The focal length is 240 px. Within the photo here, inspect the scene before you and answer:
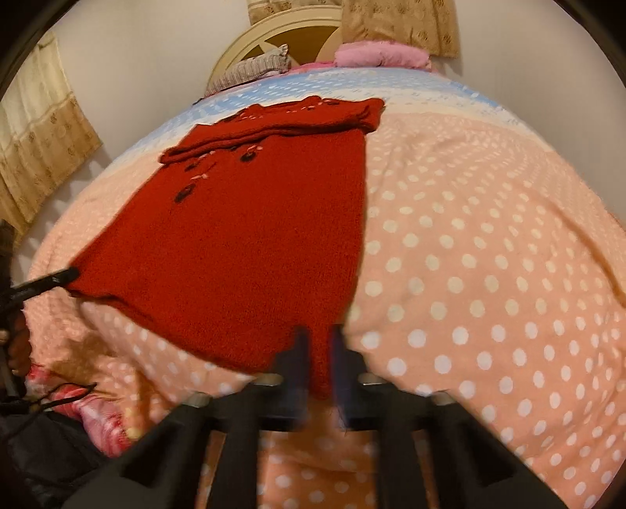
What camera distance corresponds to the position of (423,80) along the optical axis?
589mm

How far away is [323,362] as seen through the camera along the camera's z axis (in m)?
0.11

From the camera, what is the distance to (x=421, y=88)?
0.49 m

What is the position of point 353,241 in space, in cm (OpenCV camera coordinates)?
(2.4, -1.9, 15.1)

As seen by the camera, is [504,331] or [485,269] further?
[485,269]

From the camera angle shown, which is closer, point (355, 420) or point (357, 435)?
point (355, 420)

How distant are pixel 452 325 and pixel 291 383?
8.9 cm

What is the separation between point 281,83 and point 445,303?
106.7cm

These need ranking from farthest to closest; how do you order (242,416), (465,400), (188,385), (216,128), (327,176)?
(216,128) → (327,176) → (188,385) → (465,400) → (242,416)

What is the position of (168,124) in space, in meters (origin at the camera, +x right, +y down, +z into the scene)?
(-0.713, -0.709, 0.854)

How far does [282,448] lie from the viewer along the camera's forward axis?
9.5 centimetres

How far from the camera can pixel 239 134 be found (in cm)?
31.0

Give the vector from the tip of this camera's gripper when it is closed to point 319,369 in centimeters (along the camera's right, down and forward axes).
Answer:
(0.1, 0.9, -2.4)

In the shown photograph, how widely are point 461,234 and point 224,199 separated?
0.658 ft

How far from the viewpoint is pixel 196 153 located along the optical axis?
0.32 meters

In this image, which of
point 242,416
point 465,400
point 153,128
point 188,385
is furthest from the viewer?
point 153,128

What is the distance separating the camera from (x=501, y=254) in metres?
0.13

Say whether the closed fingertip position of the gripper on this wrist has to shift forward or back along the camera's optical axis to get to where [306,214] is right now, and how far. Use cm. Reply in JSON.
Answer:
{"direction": "forward", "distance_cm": 4.4}

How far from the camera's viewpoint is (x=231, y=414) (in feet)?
0.20

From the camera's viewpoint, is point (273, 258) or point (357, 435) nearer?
point (357, 435)

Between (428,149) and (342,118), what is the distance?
12.4 centimetres

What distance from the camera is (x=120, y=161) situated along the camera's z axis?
0.64 meters

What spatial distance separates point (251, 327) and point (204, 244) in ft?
0.29

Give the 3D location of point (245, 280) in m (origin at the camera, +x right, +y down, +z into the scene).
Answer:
(-0.044, 0.006, 0.147)

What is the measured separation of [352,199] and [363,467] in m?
0.17

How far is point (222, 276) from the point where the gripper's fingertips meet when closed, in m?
0.07

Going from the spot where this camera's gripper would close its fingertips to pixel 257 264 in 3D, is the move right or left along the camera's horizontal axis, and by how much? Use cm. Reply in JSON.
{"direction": "left", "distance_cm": 3.8}
